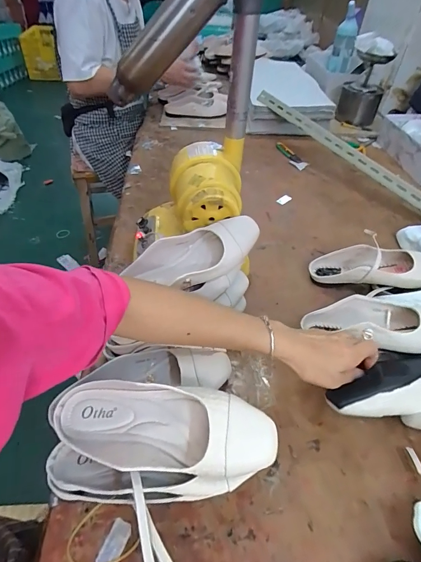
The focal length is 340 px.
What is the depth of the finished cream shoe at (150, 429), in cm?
35.7
